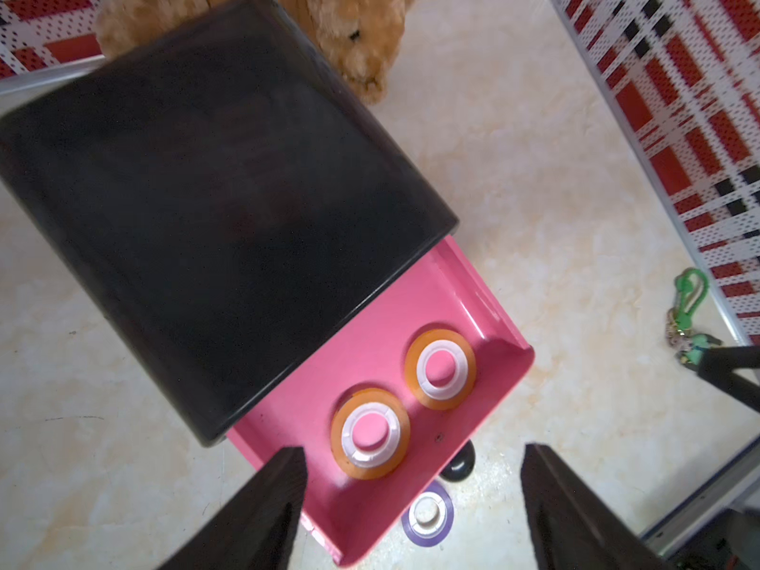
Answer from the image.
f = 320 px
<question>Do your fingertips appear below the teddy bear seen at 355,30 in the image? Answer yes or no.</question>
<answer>Yes.</answer>
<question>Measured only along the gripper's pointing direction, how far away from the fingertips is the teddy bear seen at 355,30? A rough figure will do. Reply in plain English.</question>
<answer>The remaining forward travel before the fingers are even with the teddy bear seen at 355,30 is 14 inches.</answer>
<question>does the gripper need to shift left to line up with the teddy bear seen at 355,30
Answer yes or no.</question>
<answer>Yes.</answer>
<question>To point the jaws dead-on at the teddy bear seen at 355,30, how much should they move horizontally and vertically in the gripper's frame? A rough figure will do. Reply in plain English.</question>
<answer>To line the gripper up with the teddy bear seen at 355,30 in its own frame, it should move 2 inches to the left and 6 inches up.</answer>
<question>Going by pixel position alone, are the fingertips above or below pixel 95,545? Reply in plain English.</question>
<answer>In the frame, the fingertips are above pixel 95,545.</answer>
